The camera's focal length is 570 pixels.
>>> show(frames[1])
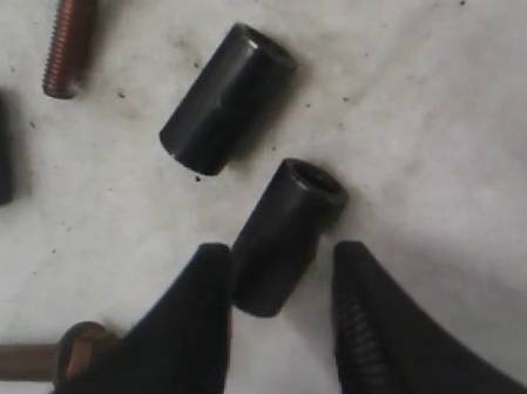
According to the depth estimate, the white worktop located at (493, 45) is 0.124 metres from the camera.
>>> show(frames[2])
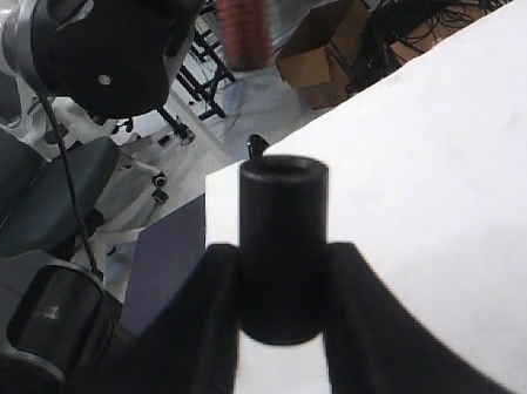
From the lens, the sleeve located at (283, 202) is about 0.103 metres away.
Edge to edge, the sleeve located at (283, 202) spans 0.016 metres.
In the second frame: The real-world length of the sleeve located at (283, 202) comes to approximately 0.036 metres.
